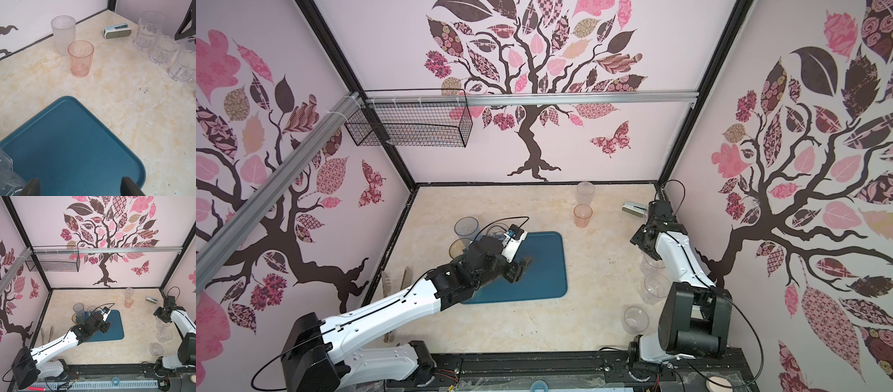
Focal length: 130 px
Estimate how far the dimpled frosted tumbler near [63, 33] sits to the left or right of the gripper tips. Answer in millimeters.
left: 40
Robot self-check: advance 900 millimeters in gripper direction; still short of the dimpled frosted tumbler near [63, 33]? (yes/no)
No.
